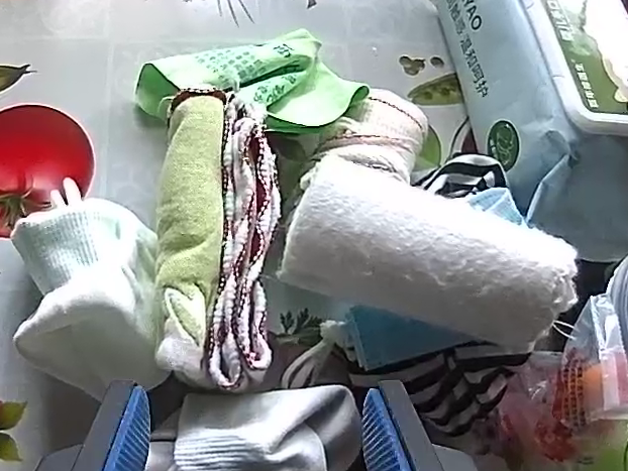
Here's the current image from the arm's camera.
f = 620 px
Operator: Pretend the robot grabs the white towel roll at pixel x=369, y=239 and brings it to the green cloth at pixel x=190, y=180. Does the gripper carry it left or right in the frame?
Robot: left
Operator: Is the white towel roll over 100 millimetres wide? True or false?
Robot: false
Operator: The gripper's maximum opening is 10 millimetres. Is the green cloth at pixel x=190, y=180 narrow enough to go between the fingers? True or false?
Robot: false
